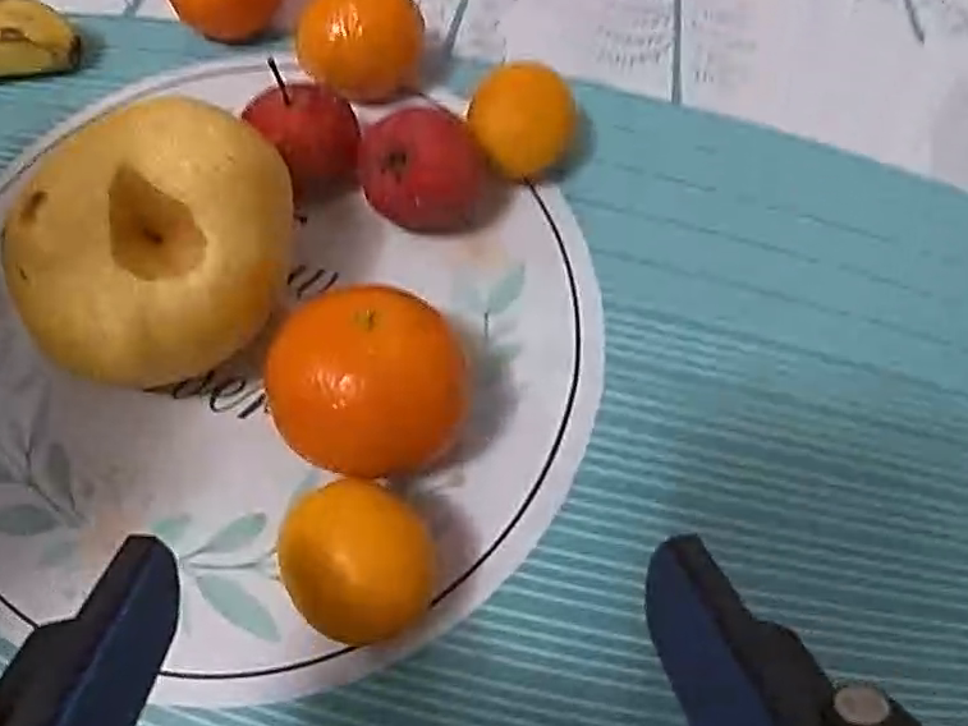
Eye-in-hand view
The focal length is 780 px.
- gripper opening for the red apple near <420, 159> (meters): 0.033
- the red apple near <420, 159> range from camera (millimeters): 197
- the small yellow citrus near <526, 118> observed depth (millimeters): 208
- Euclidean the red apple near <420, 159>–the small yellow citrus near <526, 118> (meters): 0.035
